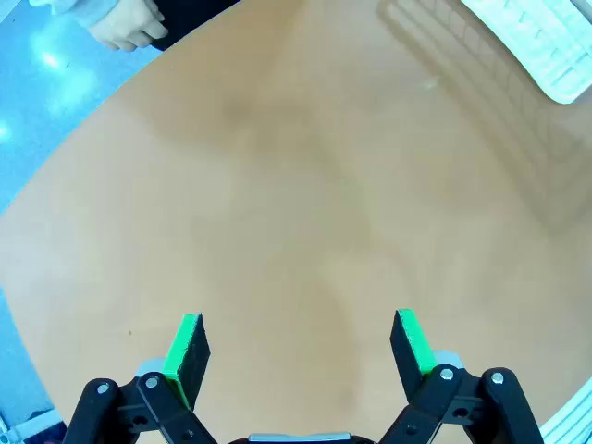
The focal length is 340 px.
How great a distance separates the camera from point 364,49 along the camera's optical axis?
31.2 cm

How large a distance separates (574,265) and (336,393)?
28.3 centimetres

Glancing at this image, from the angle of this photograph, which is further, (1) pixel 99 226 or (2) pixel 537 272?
(1) pixel 99 226

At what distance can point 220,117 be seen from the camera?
12.67 inches

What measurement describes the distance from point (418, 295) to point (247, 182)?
18.9 centimetres

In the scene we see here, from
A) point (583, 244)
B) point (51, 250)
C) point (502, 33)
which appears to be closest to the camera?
point (583, 244)

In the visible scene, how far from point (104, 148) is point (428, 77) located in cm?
36.4

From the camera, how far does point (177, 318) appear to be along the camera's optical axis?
0.307 metres

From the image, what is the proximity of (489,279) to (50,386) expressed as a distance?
1.737ft

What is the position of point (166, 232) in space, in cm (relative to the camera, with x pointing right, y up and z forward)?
(-12.9, -0.6, 31.6)

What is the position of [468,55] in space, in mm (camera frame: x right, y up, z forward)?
(189, 187, 299)

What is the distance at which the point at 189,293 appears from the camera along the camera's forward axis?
0.308 metres

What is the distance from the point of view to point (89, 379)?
0.312 meters

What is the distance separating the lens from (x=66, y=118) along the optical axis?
123.6cm

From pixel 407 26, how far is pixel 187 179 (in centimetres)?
28.9

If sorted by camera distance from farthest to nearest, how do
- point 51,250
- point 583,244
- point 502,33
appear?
1. point 51,250
2. point 502,33
3. point 583,244

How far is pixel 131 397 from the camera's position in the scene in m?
0.085

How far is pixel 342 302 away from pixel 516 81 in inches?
12.05

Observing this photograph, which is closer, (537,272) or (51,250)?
(537,272)

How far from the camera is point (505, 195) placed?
11.12 inches

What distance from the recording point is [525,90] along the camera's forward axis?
0.947 feet

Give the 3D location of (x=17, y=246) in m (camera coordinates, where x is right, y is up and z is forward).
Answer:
(-0.378, -0.027, 0.342)
